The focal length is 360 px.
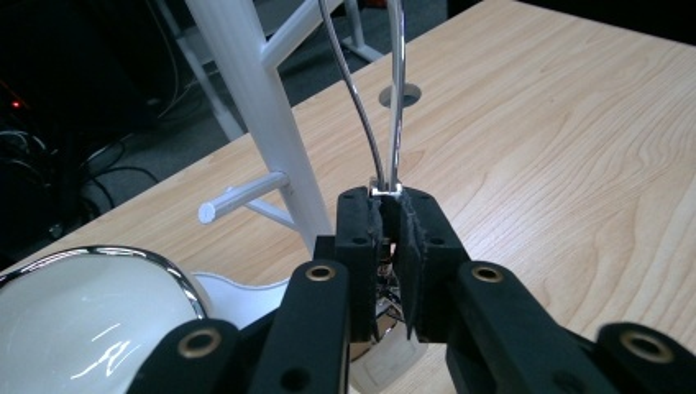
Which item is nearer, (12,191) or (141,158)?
(12,191)

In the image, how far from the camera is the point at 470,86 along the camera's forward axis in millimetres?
393

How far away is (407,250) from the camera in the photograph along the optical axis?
9.2 centimetres

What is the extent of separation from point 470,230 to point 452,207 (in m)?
0.026

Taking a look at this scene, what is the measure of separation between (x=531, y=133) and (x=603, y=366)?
0.318m

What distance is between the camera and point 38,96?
1.414 meters

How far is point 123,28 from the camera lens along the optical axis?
1431 mm

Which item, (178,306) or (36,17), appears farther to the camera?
(36,17)

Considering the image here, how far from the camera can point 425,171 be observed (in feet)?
1.077

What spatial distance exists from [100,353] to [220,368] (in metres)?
0.239

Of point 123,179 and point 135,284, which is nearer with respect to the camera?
point 135,284

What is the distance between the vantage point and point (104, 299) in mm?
223

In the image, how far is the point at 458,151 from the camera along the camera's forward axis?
335mm

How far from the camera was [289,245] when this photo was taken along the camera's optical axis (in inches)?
12.11

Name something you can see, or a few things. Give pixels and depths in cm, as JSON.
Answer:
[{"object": "white peg stand", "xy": [255, 115], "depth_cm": 14.0}]

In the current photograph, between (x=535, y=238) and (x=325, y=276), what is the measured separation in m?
0.241

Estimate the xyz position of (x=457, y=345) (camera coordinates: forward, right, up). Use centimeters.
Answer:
(7.5, 2.3, -3.1)

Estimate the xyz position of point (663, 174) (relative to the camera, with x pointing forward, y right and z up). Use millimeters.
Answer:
(278, 248, 18)
